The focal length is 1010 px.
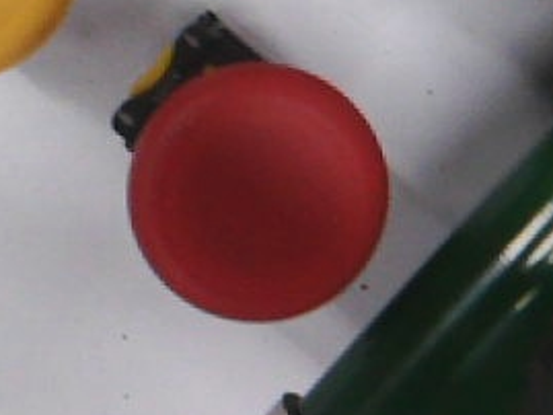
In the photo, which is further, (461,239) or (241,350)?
(241,350)

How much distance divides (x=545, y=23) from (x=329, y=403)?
0.10 metres

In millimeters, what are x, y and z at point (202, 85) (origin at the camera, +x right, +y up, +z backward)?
(-11, 17, -143)

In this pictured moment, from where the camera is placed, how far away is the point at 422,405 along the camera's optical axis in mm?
162

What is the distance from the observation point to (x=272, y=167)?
14.4cm

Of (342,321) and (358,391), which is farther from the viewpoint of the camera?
(342,321)

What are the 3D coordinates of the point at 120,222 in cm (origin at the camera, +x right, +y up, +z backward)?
(-3.4, -0.3, -22.1)

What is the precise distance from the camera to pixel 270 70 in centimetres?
14.3

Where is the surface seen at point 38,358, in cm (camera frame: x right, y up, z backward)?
(-5.4, -3.4, -22.8)

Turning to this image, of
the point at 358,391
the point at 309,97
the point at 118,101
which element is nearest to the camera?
the point at 309,97

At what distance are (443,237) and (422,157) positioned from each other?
0.02m

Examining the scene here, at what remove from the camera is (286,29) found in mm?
213

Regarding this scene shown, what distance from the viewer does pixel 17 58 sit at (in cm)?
14.2

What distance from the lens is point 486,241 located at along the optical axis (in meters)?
0.16

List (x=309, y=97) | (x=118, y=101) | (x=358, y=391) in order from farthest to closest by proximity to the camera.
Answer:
(x=118, y=101) > (x=358, y=391) > (x=309, y=97)

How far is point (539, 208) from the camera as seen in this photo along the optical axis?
0.16m

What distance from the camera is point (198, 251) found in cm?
14.6

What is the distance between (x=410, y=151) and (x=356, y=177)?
0.08 meters

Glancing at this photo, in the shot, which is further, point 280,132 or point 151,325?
point 151,325

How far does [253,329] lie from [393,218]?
4.1 centimetres

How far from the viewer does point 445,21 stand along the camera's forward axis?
0.22 meters
